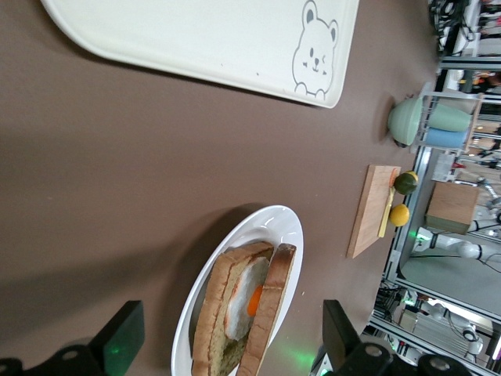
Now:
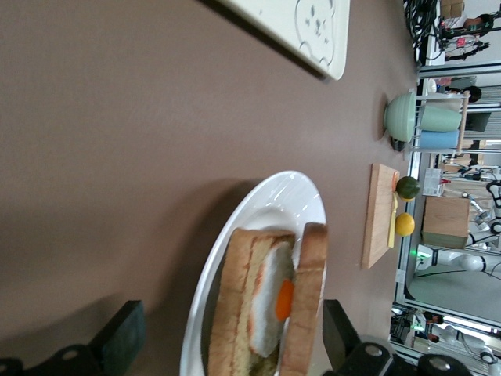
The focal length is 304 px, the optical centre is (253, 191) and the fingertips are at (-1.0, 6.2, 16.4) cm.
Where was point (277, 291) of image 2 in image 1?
[249, 296]
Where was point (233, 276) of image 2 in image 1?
[215, 288]
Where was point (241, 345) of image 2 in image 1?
[218, 334]
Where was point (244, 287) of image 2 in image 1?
[222, 296]
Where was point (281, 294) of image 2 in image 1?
[253, 298]
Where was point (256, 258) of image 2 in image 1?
[234, 275]
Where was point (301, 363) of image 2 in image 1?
[258, 352]
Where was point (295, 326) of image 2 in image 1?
[257, 326]
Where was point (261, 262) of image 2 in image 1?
[238, 277]
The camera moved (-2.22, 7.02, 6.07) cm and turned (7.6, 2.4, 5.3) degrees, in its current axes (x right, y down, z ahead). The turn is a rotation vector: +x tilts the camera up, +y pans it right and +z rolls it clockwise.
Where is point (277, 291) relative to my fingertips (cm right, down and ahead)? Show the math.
Same point in image 1: (249, 296)
Lens distortion: small
Corrected for the turn = (249, 296) rotated by (-7.6, -2.4, -5.3) degrees = (248, 344)
Shift in y = 344 - 291 = 53 px
Pixels from centre = 344 - 191 = 153 px
Depth = (focal length * move down - pixels from centre * move ahead) / shift = (304 * 7.02 - 153 * 6.07) / 53 = (2134.08 - 928.71) / 53 = 1205.37 / 53 = 22.7 cm
Right of the camera = (x - centre x) * depth / focal length = (277 - 253) * 22.7 / 304 = 1.8 cm
Down from the camera = (y - centre y) * depth / focal length = (291 - 191) * 22.7 / 304 = 7.5 cm
Offset = (right, down, depth) - fingertips = (1.8, 7.5, 22.7) - (-1.0, 6.2, 16.4) = (2.8, 1.3, 6.3) cm
Between the fingers? no
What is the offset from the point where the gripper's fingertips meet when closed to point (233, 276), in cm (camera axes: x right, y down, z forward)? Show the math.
Same point in image 1: (215, 288)
Lens distortion: small
Corrected for the turn = (215, 288) rotated by (-7.6, -2.4, -5.3) degrees = (211, 339)
Shift in y = 339 - 276 = 63 px
Pixels from centre = 339 - 191 = 148 px
Depth = (focal length * move down - pixels from centre * move ahead) / shift = (304 * 7.02 - 148 * 6.07) / 63 = (2134.08 - 898.36) / 63 = 1235.72 / 63 = 19.6 cm
Right of the camera = (x - centre x) * depth / focal length = (233 - 253) * 19.6 / 304 = -1.3 cm
Down from the camera = (y - centre y) * depth / focal length = (276 - 191) * 19.6 / 304 = 5.5 cm
Offset = (right, down, depth) - fingertips = (-1.3, 5.5, 19.6) - (-1.0, 6.2, 16.4) = (-0.3, -0.7, 3.2) cm
Between the fingers? no
